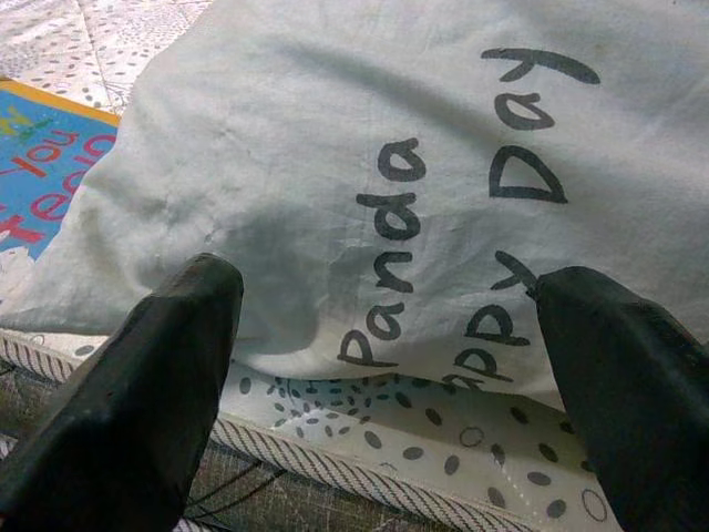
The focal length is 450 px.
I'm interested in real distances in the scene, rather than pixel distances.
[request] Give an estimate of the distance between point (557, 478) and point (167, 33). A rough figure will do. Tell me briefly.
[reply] The distance from point (557, 478) to point (167, 33) is 51 centimeters.
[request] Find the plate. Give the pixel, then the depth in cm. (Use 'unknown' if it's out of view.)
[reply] unknown
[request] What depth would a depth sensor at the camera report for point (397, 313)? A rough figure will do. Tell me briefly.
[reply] The z-distance from the camera to point (397, 313) is 15 centimeters.
